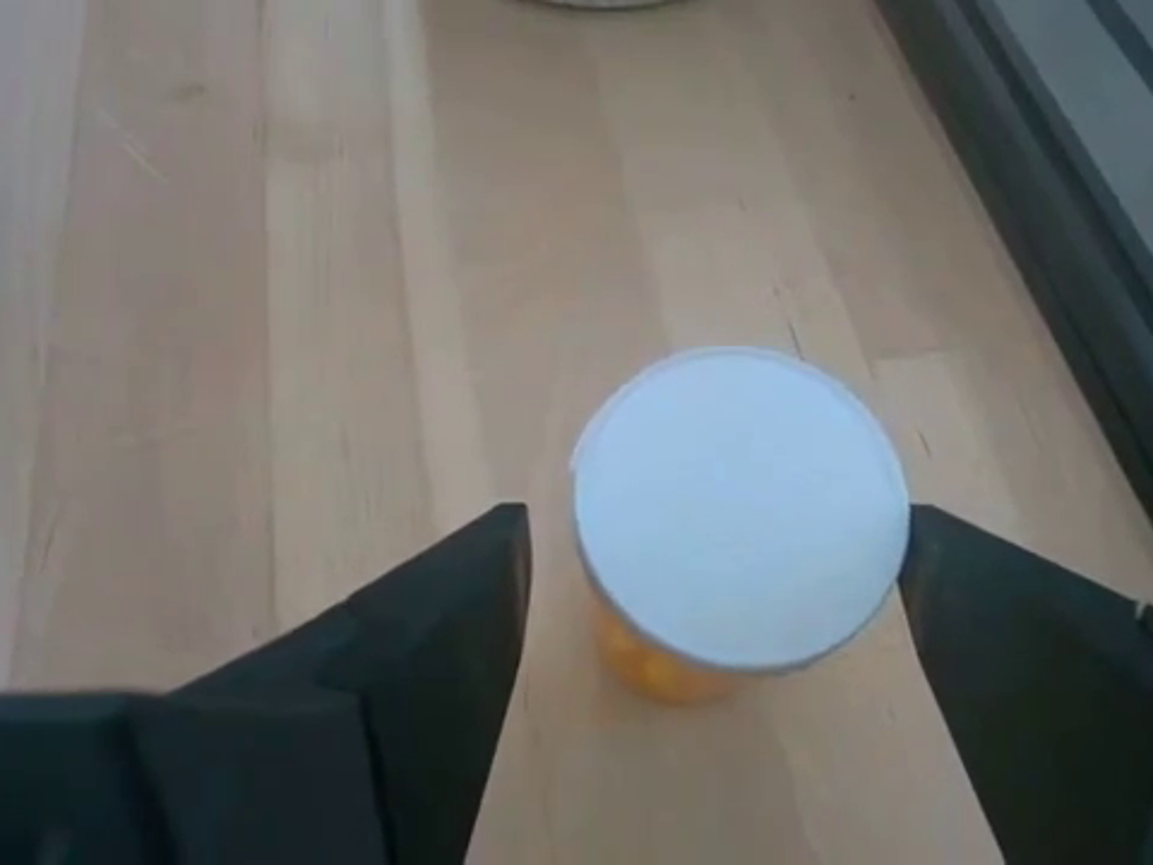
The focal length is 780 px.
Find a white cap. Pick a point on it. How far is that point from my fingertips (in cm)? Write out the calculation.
Where the fingertips would meet: at (712, 563), depth ≈ 10.9 cm
White cap: at (743, 503), depth ≈ 10.3 cm
Forward = object depth - fingertip depth = 10.3 - 10.9 = -0.6 cm
Right of the fingertips ≈ 0.4 cm
Down from the fingertips ≈ -0.9 cm
Distance = √(forward² + right² + down²) = √((-0.6)² + 0.4² + (-0.9)²) = 1.2 cm
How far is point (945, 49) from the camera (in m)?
0.231
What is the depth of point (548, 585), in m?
0.163
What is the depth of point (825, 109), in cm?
23.2
